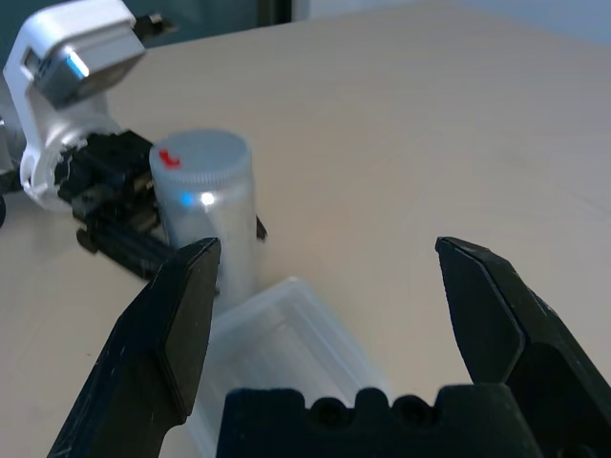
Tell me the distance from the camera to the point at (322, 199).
I'd say 35.7 centimeters.
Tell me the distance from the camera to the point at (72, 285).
I'd say 27.3 centimeters.
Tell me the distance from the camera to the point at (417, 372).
I'd say 23.5 centimeters.
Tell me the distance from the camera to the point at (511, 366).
I'd say 8.1 centimeters.
